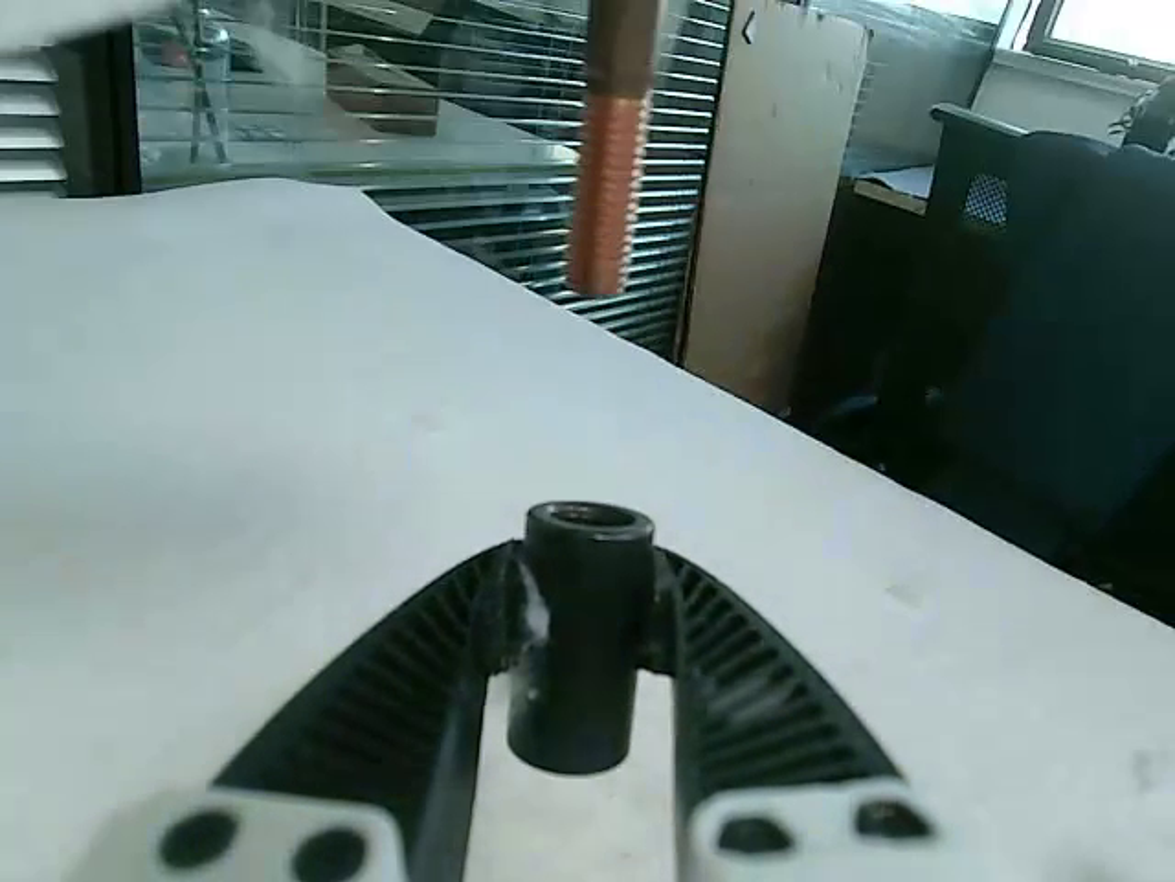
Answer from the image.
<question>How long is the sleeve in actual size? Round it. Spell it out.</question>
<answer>four centimetres</answer>
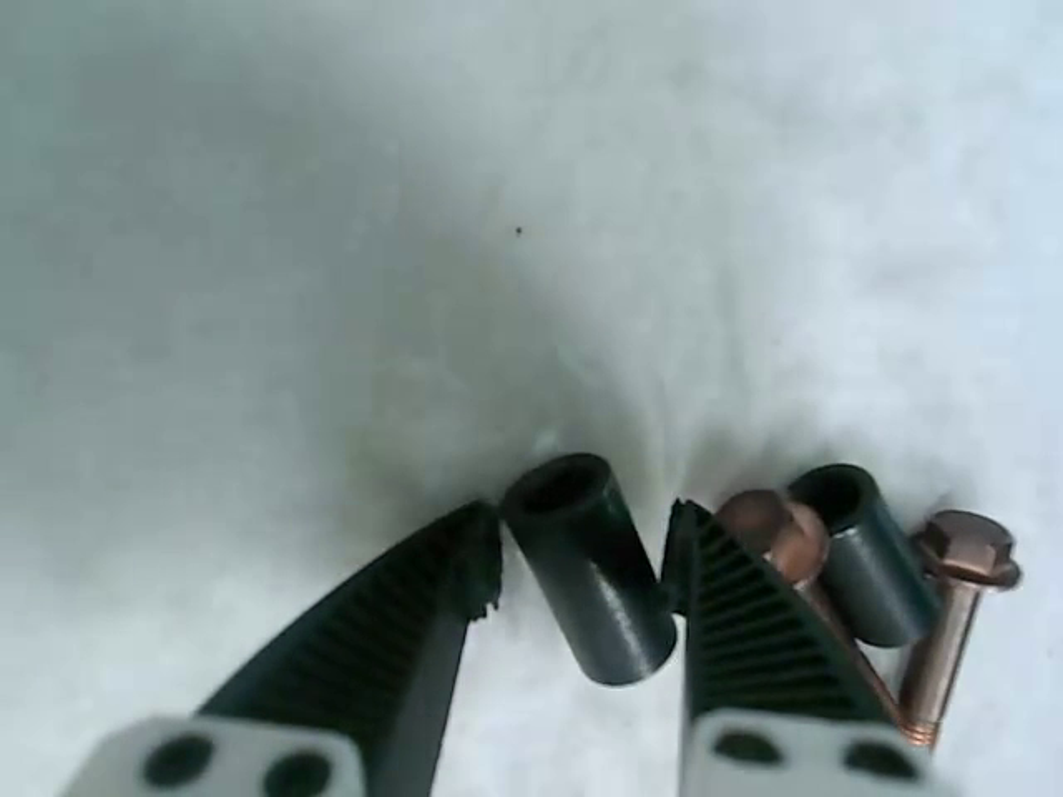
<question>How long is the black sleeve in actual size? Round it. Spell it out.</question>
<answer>four centimetres</answer>
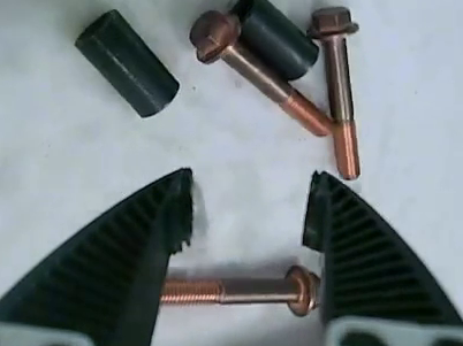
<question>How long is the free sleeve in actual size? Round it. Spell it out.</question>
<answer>four centimetres</answer>
